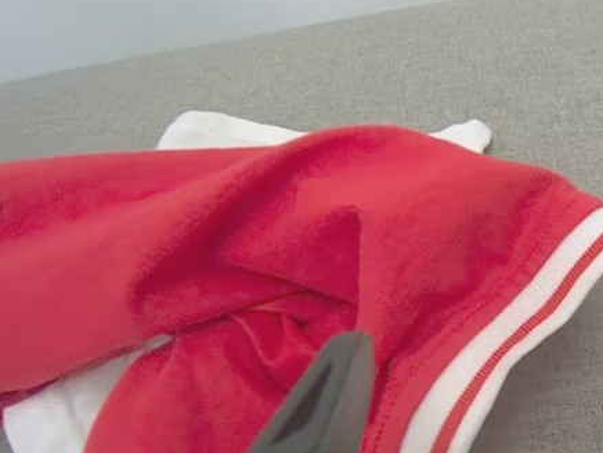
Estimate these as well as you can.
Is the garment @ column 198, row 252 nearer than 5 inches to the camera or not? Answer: nope
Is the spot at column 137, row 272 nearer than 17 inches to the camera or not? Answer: yep
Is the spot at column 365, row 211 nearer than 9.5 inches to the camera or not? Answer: yep
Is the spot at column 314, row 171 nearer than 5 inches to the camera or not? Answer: nope
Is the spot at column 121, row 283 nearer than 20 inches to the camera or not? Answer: yep
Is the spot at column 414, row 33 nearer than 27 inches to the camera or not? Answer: yep
